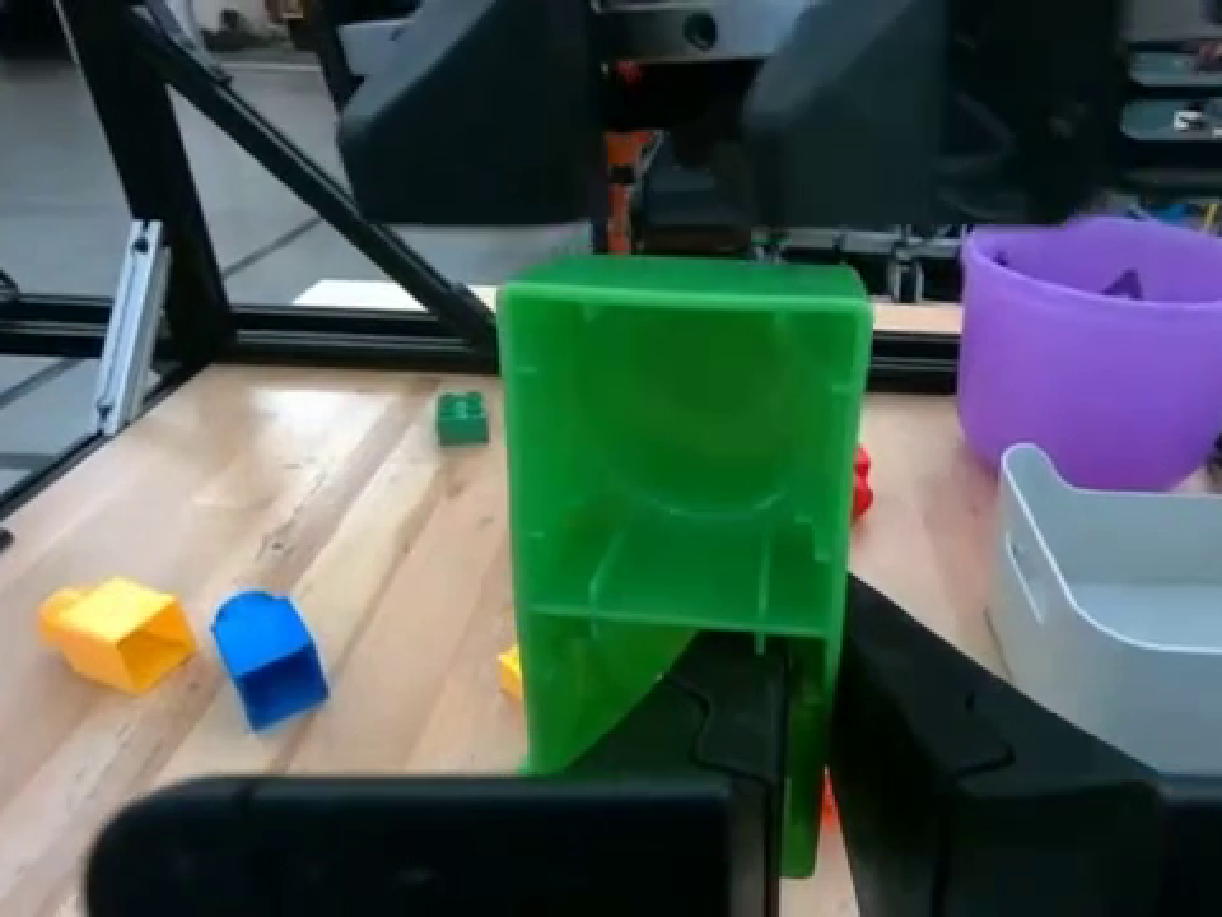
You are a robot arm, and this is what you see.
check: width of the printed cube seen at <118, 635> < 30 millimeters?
No.
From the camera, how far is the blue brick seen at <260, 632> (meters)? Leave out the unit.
0.338
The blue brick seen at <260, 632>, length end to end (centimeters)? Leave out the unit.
5.7
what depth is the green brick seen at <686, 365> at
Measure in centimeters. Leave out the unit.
8.4
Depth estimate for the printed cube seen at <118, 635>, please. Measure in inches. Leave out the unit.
13.2
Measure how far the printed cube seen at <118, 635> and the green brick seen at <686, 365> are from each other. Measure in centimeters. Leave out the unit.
35.7
